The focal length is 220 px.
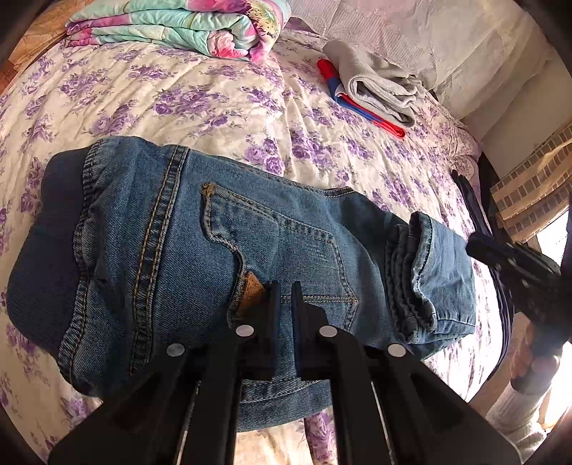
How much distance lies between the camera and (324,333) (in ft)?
0.238

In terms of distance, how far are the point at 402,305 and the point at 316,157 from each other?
182mm

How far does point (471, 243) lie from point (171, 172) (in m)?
0.236

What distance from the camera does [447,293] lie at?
0.190 m

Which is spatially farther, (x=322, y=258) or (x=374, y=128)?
(x=374, y=128)

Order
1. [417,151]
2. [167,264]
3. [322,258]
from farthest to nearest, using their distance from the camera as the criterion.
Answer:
[417,151] > [322,258] > [167,264]

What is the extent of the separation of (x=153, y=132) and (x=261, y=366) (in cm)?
18.8

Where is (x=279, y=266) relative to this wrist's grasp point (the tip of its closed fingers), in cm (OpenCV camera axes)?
(-0.3, -1.8, -1.1)

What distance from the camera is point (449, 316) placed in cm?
17.2

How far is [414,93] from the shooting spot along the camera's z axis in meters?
0.347

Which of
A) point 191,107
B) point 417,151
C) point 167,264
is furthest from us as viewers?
point 417,151

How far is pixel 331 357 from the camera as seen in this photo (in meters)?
0.065

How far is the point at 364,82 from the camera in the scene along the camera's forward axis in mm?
308

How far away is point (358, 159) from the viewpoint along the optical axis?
0.934 feet

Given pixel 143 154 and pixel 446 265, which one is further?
pixel 446 265

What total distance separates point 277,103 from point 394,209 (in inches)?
8.17

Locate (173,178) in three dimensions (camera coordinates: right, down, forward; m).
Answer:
(-0.056, -0.028, 0.098)

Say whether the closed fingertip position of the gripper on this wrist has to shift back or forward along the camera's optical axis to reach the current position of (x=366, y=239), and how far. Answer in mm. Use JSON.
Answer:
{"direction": "forward", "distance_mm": 64}

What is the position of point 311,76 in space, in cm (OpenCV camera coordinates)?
(5.5, -32.4, 36.2)

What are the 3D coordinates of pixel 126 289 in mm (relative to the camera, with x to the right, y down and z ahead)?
(-65, 22, 71)

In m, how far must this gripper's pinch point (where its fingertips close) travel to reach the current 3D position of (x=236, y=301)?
0.041

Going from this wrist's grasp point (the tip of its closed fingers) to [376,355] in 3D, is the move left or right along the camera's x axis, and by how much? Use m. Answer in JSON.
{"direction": "right", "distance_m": 0.034}

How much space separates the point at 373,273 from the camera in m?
0.176

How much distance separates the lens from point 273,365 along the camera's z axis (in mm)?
62

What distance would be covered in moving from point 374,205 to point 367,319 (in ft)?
0.368

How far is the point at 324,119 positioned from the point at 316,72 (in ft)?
0.738

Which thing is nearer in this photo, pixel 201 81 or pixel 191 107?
pixel 191 107
